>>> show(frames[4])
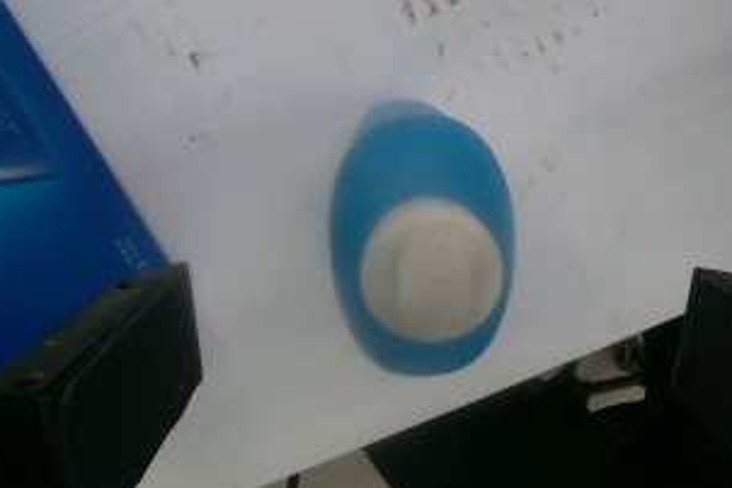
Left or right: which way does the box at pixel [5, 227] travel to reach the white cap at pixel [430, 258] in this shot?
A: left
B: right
B
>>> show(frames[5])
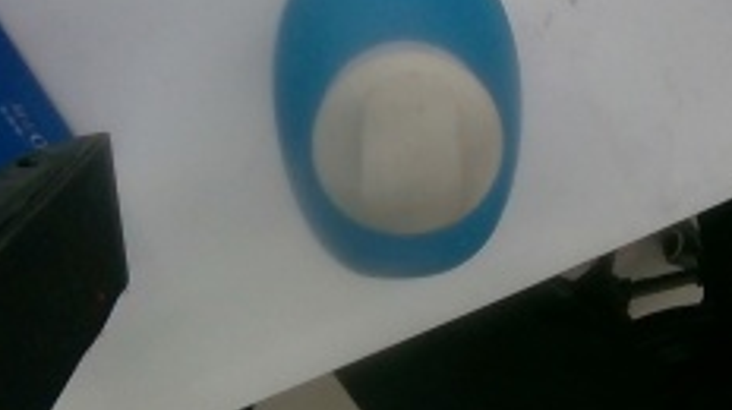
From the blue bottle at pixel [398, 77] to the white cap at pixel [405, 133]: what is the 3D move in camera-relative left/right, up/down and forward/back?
Right 0.0 inches / down 0.4 inches / back 0.1 inches.
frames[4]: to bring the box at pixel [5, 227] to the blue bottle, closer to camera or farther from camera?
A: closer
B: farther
A
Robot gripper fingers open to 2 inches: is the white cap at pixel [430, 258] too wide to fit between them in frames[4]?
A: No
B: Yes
A
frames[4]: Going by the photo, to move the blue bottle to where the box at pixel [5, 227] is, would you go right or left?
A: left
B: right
A
